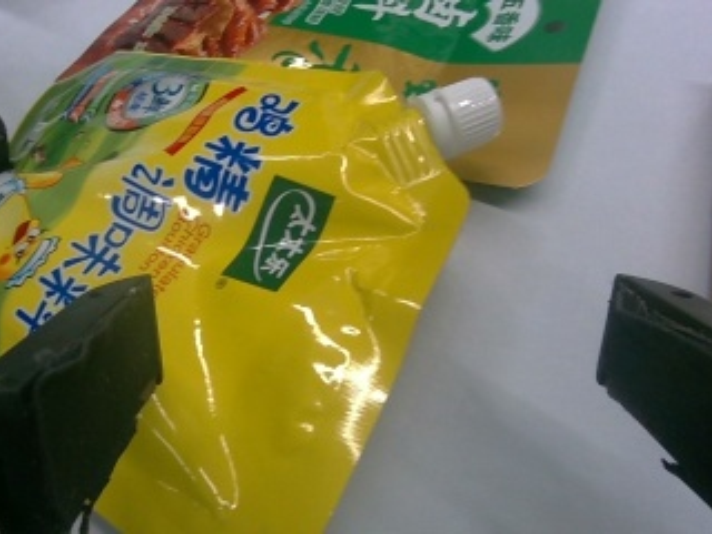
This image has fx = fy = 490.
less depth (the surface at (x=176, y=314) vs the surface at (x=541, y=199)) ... the surface at (x=176, y=314)
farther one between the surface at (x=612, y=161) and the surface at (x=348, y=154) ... the surface at (x=612, y=161)
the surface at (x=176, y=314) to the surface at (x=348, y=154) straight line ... 6 cm
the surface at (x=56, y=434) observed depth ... 6 cm
